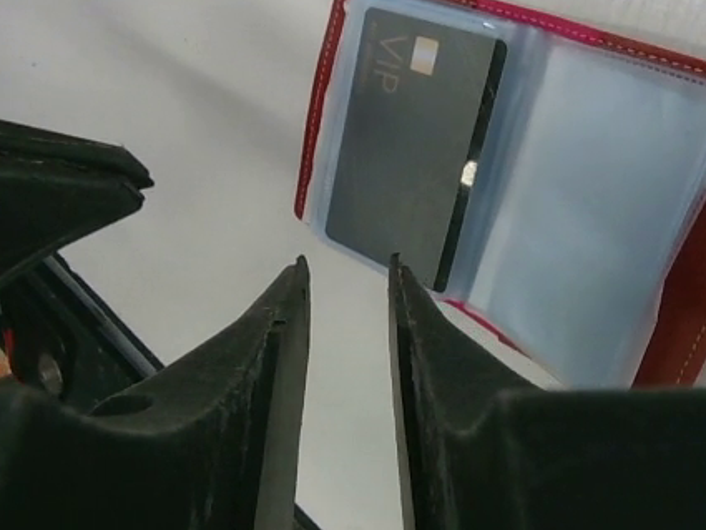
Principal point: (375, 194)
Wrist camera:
Suppose the camera sits at the origin with axes x right, y down, z forward. Where, in centimetres, is the black VIP credit card?
=> (1.7, -3.8, 21.0)
